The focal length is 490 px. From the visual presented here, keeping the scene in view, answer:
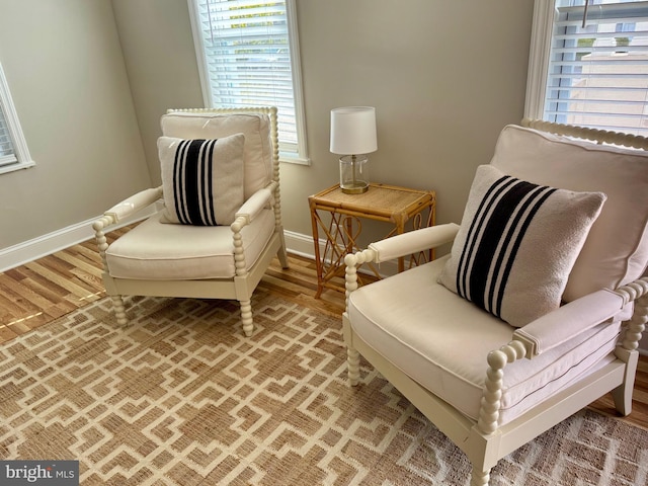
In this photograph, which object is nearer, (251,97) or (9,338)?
(9,338)

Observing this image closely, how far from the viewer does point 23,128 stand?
320 centimetres

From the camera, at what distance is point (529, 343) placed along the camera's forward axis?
1.20 m

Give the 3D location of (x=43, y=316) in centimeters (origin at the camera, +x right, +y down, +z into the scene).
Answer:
(-155, 41, 269)

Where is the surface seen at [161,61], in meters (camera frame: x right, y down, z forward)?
(-1.13, -1.27, 3.38)

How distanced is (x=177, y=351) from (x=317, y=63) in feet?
5.45

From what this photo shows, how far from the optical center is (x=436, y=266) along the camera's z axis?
190 centimetres

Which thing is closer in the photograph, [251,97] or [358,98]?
[358,98]

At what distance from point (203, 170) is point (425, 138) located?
1.11 metres

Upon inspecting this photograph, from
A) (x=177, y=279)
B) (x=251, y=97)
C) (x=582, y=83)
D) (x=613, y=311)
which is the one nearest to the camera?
(x=613, y=311)

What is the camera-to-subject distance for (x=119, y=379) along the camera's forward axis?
7.09 ft

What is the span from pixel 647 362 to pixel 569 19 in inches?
56.0

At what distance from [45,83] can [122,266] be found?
5.69ft

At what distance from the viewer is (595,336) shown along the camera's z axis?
1468 millimetres

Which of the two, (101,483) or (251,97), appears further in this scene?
(251,97)

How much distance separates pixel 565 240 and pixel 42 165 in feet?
10.8

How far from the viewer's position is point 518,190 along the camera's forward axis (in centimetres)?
155

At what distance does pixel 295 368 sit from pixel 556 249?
1212mm

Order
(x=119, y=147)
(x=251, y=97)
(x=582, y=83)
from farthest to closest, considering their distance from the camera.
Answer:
(x=119, y=147) → (x=251, y=97) → (x=582, y=83)

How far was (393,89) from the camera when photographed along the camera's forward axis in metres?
2.40

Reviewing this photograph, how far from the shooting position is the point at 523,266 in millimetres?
1453

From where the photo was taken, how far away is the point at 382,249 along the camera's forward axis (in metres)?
1.79

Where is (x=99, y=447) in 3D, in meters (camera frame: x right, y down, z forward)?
(-0.83, 0.76, 1.81)
